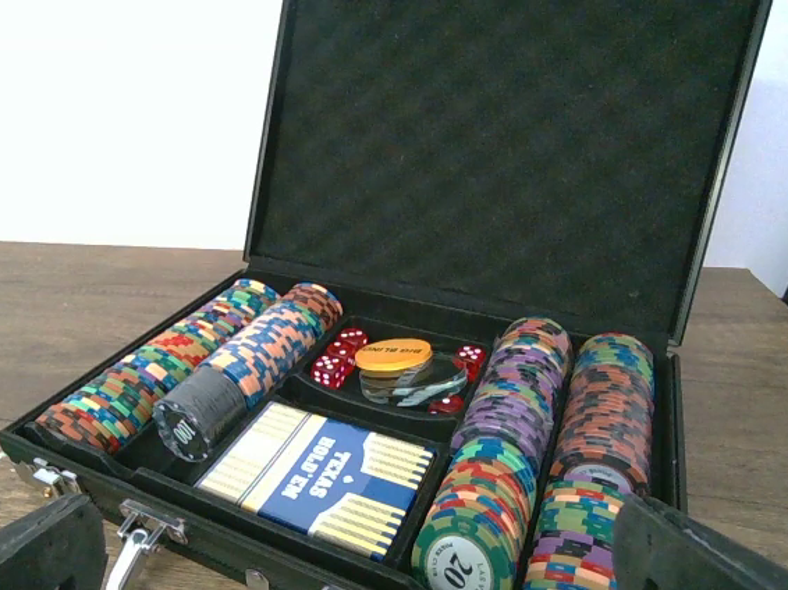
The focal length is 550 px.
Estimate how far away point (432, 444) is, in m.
0.26
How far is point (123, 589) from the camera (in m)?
0.21
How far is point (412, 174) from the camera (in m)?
0.36
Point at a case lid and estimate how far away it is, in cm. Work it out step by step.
Location: (514, 152)
Opposite edges: (271, 91), (722, 171)
Apparent size = sqrt((722 - 271)^2 + (171 - 91)^2) = 458 px
Actual size ≈ 29.2 cm
Depth = focal length * actual size / apparent size = 550 * 29.2 / 458 = 35.1 cm
